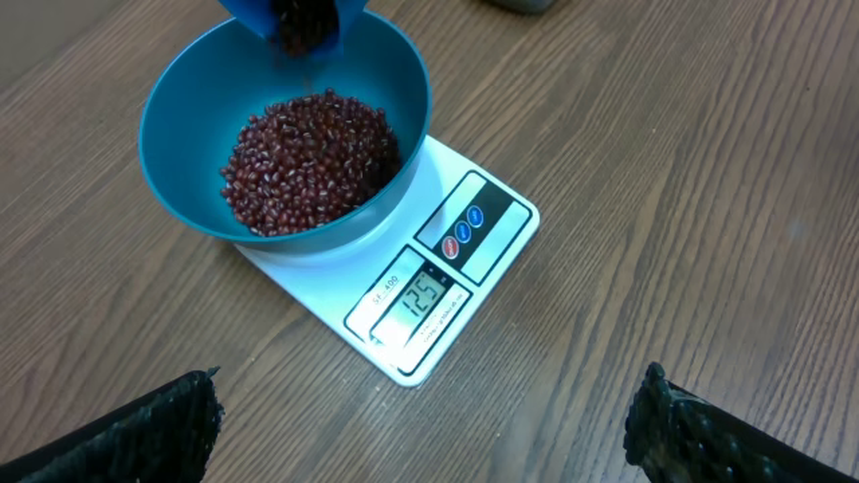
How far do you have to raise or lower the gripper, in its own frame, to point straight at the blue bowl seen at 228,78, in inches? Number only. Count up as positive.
1.7

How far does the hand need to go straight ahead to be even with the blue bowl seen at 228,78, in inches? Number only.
9.3

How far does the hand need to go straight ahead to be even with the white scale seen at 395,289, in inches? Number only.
6.8

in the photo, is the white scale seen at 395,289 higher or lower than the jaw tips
higher

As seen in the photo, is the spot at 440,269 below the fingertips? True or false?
false

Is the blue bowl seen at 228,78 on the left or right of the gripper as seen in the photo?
left

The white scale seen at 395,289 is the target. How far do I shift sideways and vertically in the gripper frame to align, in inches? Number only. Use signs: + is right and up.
[-0.9, -3.2]

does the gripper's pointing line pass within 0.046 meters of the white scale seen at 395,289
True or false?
false

